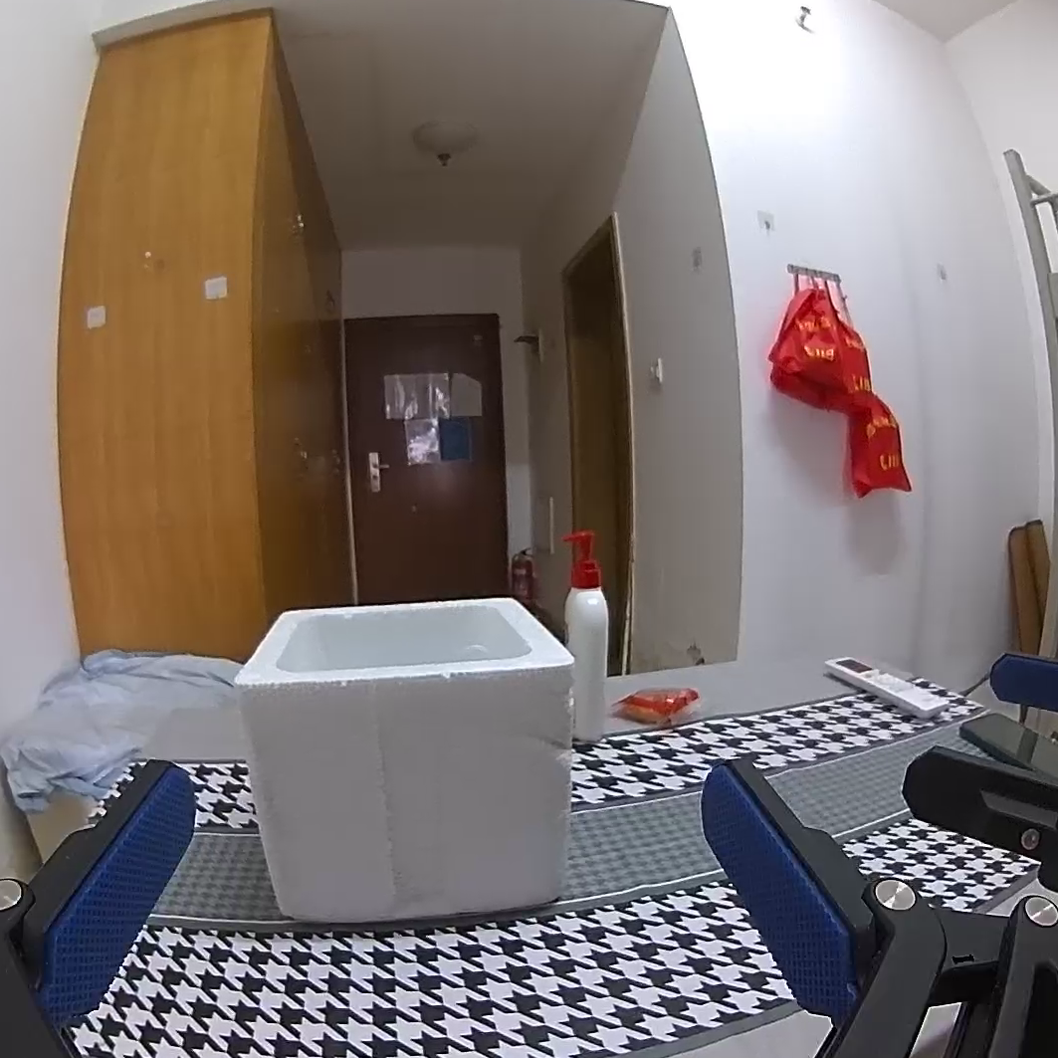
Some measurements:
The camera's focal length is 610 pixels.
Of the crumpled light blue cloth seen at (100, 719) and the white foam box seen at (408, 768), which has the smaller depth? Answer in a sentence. Depth-wise, of the crumpled light blue cloth seen at (100, 719) and the white foam box seen at (408, 768), the nearer is the white foam box.
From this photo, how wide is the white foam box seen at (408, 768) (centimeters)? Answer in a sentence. The breadth of the white foam box seen at (408, 768) is about 17.6cm.
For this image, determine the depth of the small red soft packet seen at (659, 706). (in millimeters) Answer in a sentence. The small red soft packet seen at (659, 706) has a depth from the camera of 596mm.
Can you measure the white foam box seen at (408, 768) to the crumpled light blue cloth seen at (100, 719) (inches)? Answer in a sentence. The direct distance between the white foam box seen at (408, 768) and the crumpled light blue cloth seen at (100, 719) works out to 48.1in.
